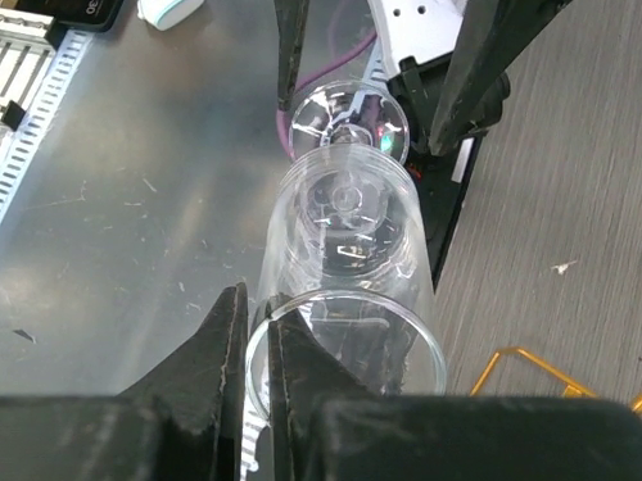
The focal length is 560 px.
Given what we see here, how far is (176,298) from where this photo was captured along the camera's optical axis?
548 mm

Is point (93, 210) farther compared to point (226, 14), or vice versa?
point (226, 14)

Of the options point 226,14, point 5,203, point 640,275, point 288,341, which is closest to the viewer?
point 288,341

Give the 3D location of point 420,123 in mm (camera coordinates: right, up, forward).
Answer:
(74, 89, 432)

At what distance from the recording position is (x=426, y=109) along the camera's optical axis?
43.0cm

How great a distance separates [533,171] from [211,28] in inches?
15.27

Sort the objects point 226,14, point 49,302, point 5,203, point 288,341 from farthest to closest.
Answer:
1. point 226,14
2. point 5,203
3. point 49,302
4. point 288,341

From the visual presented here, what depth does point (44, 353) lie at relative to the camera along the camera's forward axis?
1.787 feet

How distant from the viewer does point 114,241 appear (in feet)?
1.878

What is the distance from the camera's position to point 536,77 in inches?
22.92

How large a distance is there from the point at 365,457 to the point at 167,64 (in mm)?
663

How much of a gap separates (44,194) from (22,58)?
196mm

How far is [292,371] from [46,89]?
0.673 metres

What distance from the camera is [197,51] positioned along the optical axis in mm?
632

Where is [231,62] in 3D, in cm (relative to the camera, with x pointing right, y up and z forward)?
(-10.3, 20.2, 62.3)

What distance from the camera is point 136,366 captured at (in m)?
0.532

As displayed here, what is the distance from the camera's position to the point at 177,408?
2.80 inches

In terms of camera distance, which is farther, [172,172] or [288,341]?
[172,172]

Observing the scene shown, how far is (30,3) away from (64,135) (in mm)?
193

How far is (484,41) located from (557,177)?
0.375 meters

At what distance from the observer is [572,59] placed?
58.4 cm

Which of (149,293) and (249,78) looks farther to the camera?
(249,78)

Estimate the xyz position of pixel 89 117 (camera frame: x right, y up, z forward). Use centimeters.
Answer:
(-27.0, 14.3, 62.2)
